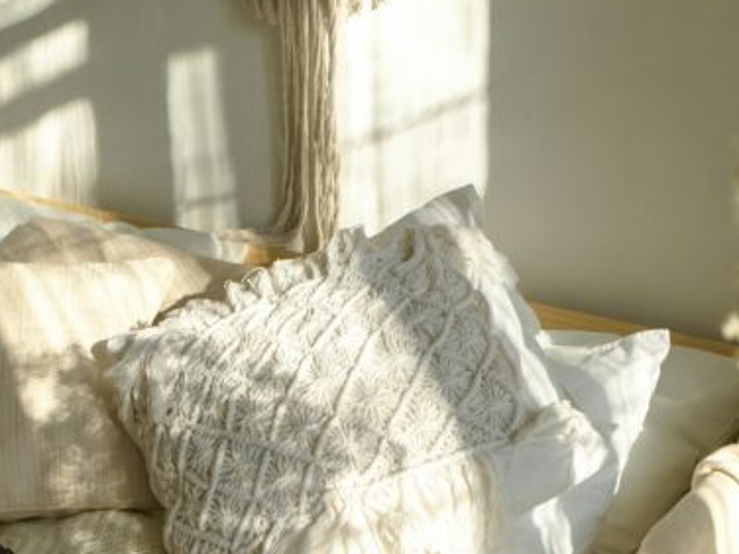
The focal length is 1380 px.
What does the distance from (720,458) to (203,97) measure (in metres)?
1.46

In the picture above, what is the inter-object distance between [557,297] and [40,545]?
0.98m

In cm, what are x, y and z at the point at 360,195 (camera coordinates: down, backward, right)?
(-16, -269, -1)

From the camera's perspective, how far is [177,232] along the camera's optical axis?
2716mm

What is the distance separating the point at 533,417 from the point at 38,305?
81cm

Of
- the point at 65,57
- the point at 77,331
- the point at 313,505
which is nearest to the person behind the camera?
the point at 313,505

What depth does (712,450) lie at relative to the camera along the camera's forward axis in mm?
2046

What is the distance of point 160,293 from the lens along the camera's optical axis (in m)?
2.21

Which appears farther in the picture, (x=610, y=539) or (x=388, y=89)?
(x=388, y=89)

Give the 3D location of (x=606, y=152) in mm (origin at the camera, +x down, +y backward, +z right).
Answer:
(-215, -2349, 409)

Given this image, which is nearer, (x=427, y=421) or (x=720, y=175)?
(x=427, y=421)

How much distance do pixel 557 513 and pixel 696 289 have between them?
622mm

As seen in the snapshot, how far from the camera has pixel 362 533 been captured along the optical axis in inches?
69.1

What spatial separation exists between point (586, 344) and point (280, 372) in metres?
0.58

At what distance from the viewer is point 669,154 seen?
2.27 m

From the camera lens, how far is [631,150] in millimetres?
2317

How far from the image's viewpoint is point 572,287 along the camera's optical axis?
2467 millimetres

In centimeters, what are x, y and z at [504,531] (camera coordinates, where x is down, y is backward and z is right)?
(33, -179, 18)

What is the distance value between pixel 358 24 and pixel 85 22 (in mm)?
746

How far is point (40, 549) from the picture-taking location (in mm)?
2059

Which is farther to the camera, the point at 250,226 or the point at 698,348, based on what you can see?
the point at 250,226

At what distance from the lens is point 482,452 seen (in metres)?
1.79

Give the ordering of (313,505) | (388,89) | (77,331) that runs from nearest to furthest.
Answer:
(313,505) → (77,331) → (388,89)
